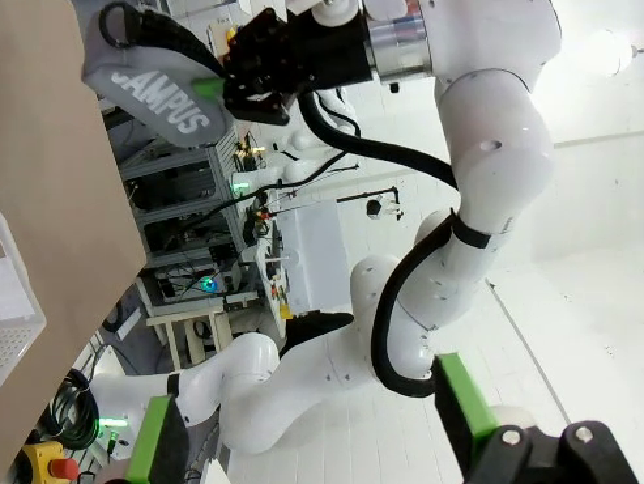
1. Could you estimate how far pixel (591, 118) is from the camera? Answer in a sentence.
Measured from the camera, pixel (591, 118) is 310.6cm away.
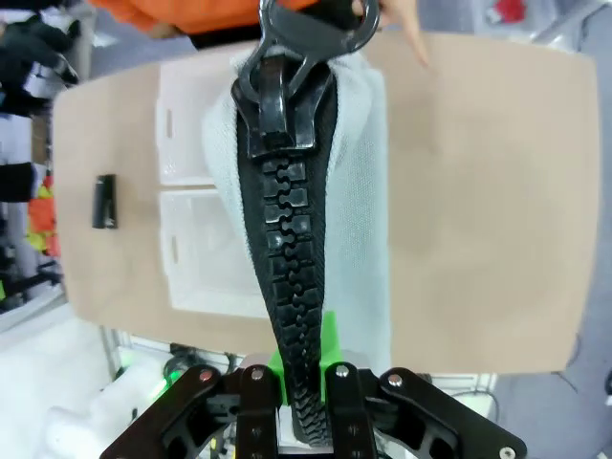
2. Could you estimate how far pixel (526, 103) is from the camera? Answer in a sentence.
Measured from the camera, pixel (526, 103) is 46.2cm away.
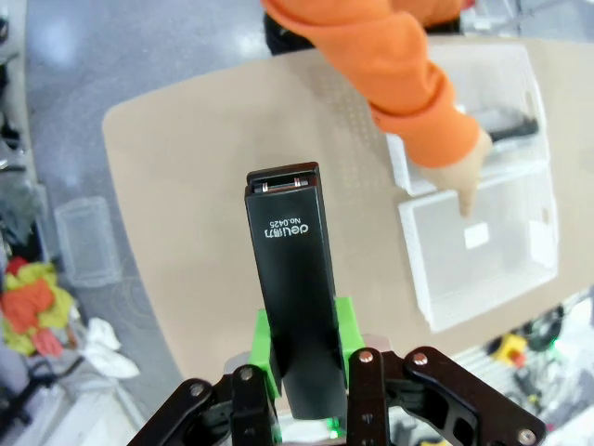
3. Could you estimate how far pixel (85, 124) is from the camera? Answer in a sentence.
Measured from the camera, pixel (85, 124) is 121.5cm away.
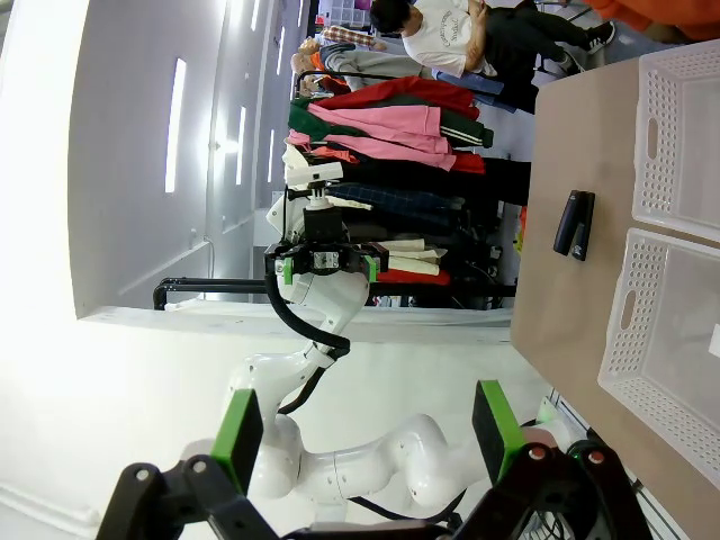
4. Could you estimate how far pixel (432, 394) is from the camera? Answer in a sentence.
Measured from the camera, pixel (432, 394) is 197.2cm away.
